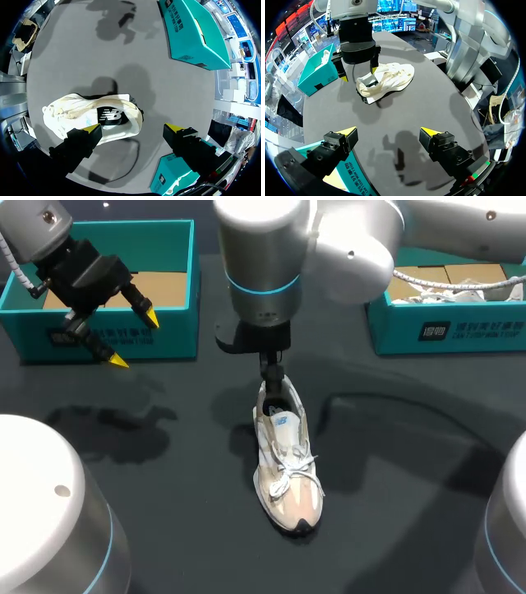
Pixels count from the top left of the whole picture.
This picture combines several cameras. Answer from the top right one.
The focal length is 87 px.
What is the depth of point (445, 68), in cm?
76.0
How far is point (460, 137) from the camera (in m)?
0.272
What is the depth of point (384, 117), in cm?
34.4
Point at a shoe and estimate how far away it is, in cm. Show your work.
Pixel: (391, 78)
Edges: (379, 64), (391, 91)
Apparent size = sqrt((391 - 379)^2 + (91 - 64)^2) = 30 px
Physical size ≈ 12.8 cm
Distance = focal length * physical size / apparent size = 87 * 12.8 / 30 = 37.1 cm
